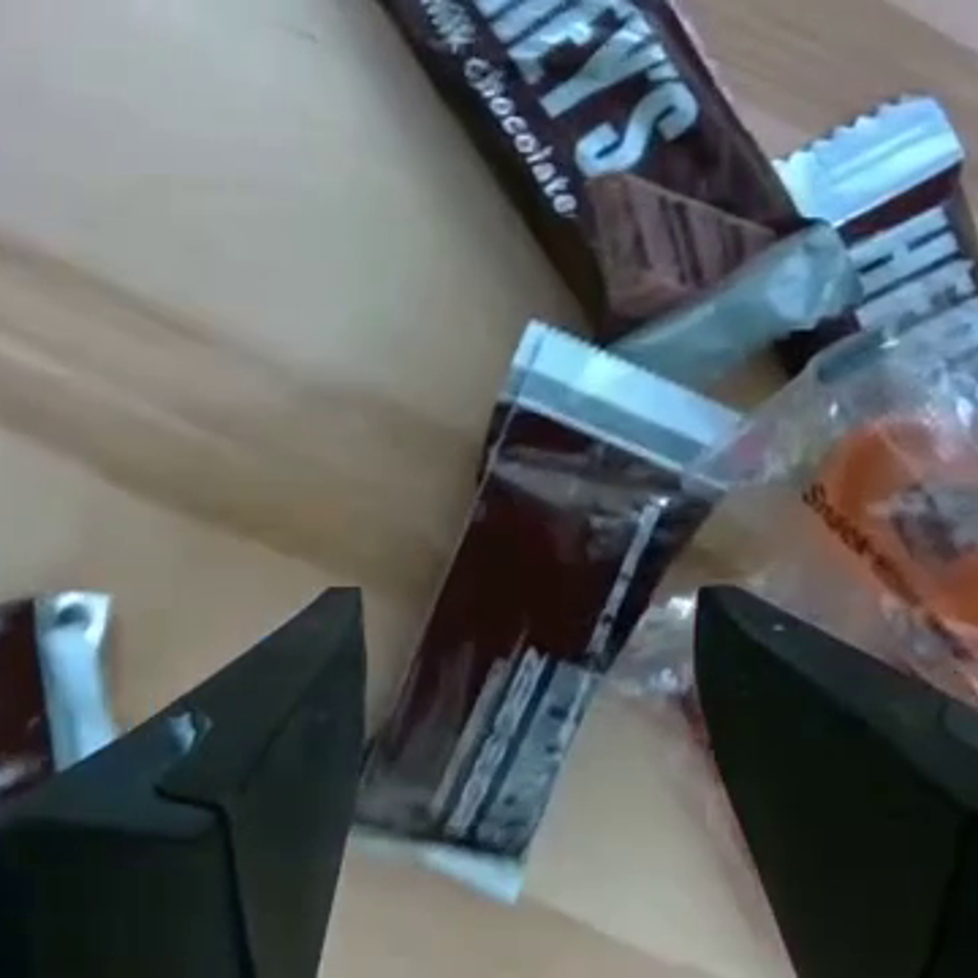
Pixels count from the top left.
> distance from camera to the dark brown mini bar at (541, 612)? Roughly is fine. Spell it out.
Eleven centimetres.
